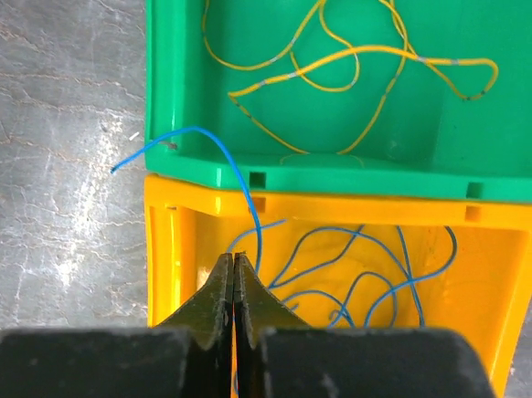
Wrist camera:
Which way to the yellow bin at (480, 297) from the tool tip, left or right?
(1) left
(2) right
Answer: 2
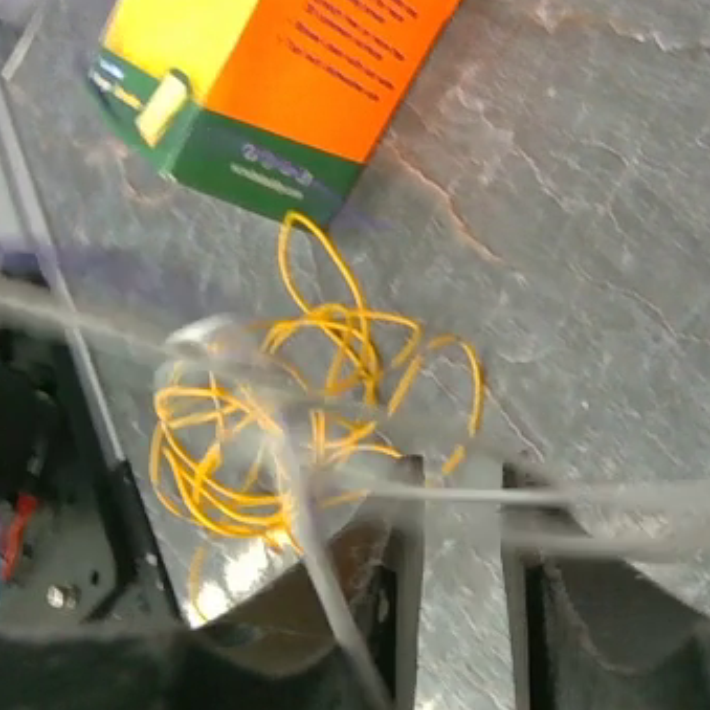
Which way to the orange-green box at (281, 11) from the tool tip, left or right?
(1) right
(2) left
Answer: 2
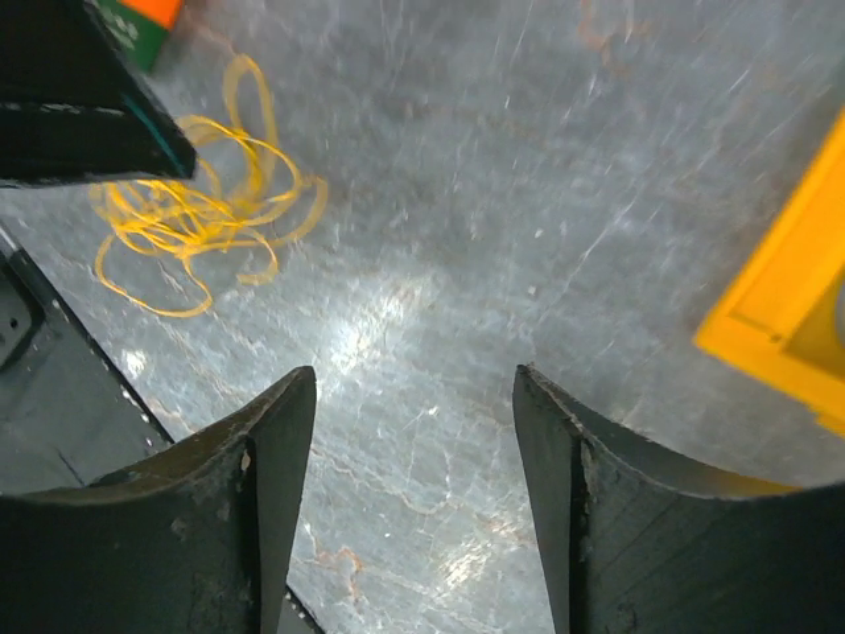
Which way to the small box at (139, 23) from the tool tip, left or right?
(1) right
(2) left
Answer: 2
